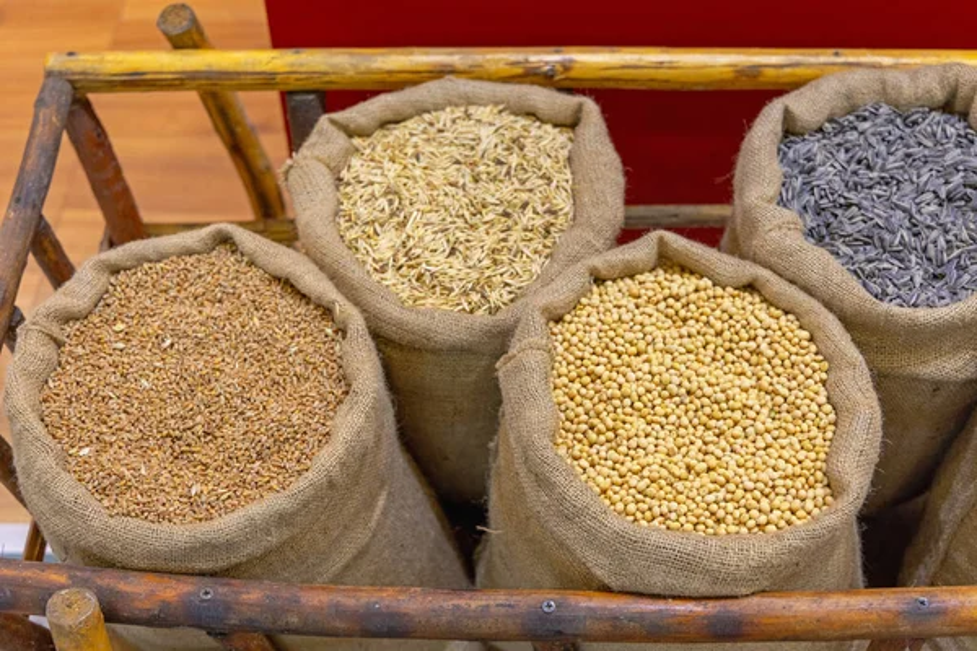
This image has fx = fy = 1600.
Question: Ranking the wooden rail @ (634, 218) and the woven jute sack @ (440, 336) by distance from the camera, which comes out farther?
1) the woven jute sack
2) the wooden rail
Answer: 2) the wooden rail

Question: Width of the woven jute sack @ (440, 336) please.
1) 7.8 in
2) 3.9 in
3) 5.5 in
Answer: 1) 7.8 in

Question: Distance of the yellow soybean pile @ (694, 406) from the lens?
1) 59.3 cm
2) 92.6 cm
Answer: 2) 92.6 cm

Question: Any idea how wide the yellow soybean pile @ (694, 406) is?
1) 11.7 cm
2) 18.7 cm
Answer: 2) 18.7 cm

